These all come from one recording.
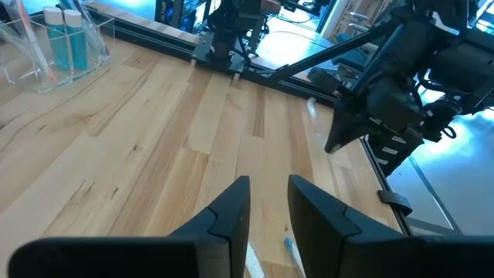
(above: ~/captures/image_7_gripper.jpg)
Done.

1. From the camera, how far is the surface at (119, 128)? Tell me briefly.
The surface at (119, 128) sits about 367 mm away.
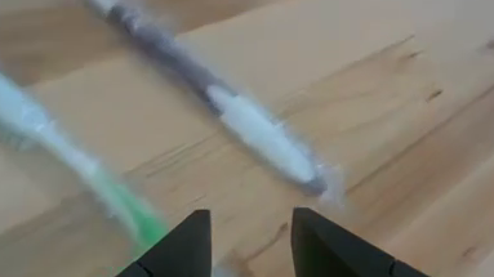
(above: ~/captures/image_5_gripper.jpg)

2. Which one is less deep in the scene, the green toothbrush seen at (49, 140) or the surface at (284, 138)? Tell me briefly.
The closer one is the green toothbrush seen at (49, 140).
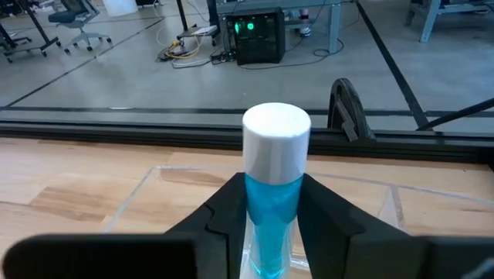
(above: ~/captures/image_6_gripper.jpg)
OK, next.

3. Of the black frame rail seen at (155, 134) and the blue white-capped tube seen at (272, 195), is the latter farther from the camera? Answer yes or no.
No.
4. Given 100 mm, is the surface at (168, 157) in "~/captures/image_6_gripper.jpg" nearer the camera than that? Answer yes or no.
No.
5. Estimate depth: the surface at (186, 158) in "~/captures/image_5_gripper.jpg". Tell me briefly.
Maybe 170 mm.
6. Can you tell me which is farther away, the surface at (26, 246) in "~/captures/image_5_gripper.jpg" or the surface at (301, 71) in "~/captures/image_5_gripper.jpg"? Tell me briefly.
I think the surface at (301, 71) in "~/captures/image_5_gripper.jpg".
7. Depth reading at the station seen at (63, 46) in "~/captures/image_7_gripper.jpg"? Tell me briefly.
It's about 387 mm away.
